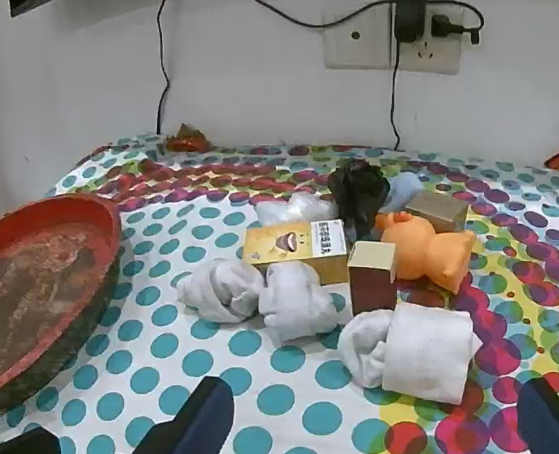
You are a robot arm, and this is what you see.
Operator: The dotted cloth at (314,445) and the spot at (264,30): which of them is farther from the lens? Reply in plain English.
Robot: I think the spot at (264,30).
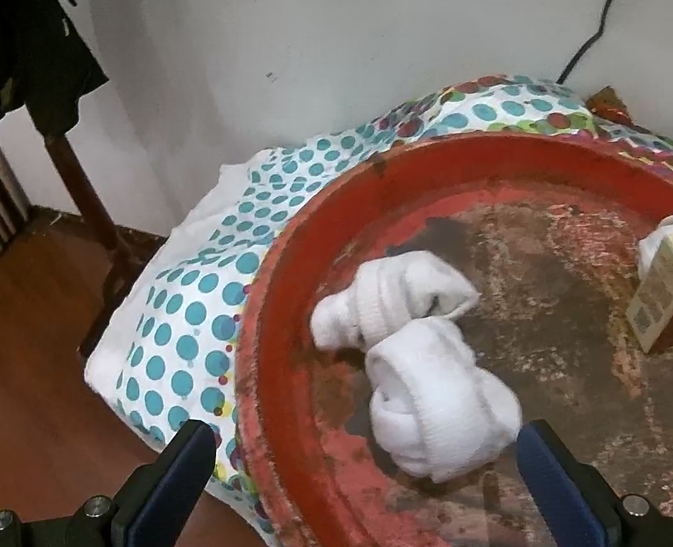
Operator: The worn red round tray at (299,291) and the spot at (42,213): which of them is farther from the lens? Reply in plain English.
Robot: I think the spot at (42,213).
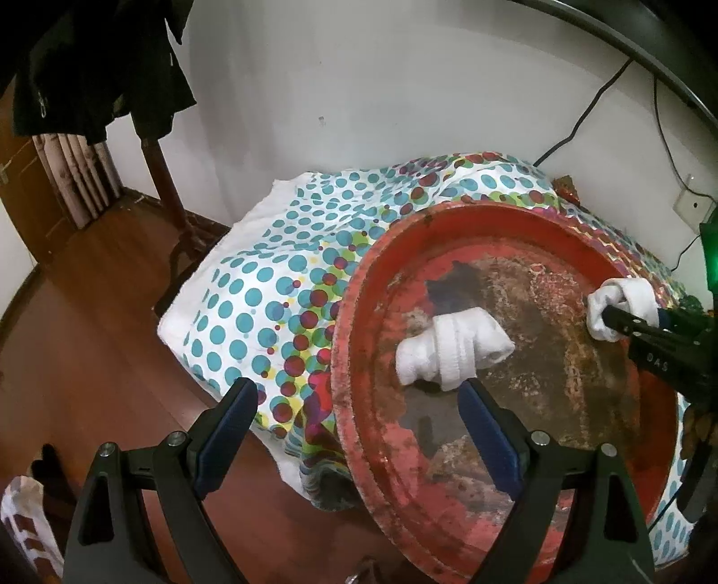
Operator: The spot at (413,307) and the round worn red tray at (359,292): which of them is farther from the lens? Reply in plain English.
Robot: I think the spot at (413,307).
